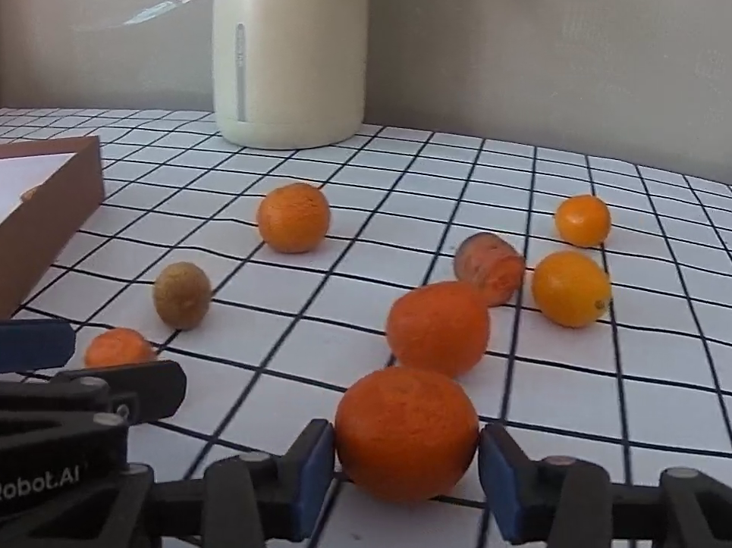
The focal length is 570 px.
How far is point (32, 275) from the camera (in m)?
0.26
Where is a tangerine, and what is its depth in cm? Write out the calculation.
Position in the image: (582, 217)
Opposite edges: (555, 225), (610, 217)
Span in the image = sqrt((610 - 555)^2 + (225 - 217)^2) = 56 px
True span: about 3.2 cm
Depth = focal length * true span / span in the image = 570 * 3.2 / 56 = 32.6 cm
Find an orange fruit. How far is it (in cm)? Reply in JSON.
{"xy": [406, 425], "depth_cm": 13.4}
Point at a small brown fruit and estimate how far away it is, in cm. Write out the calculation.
Position in the image: (183, 289)
Opposite edges: (178, 328), (185, 262)
Span in the image = sqrt((185 - 178)^2 + (328 - 262)^2) = 66 px
True span: about 2.8 cm
Depth = focal length * true span / span in the image = 570 * 2.8 / 66 = 24.2 cm
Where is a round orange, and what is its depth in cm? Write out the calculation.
Position in the image: (292, 217)
Opposite edges: (256, 217), (330, 217)
Span in the image = 330 - 256 = 74 px
True span: about 3.9 cm
Depth = focal length * true span / span in the image = 570 * 3.9 / 74 = 30.0 cm
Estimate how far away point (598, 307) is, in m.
0.24
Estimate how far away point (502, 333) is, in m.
0.25
